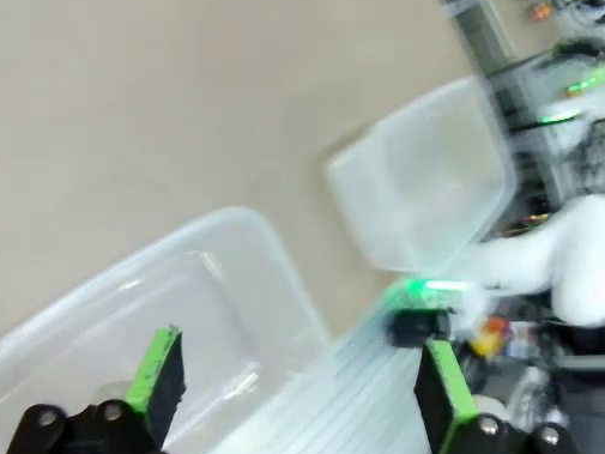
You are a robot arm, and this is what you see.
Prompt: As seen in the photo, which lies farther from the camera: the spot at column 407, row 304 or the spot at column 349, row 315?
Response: The spot at column 407, row 304.

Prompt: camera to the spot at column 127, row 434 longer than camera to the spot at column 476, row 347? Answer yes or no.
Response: No.

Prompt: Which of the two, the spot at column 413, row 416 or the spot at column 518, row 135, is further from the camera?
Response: The spot at column 518, row 135.

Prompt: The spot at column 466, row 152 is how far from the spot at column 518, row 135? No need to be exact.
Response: 1192 mm.

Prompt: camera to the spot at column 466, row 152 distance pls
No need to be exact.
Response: 813 mm.

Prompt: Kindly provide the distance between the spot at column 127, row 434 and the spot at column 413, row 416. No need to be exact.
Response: 878 mm.

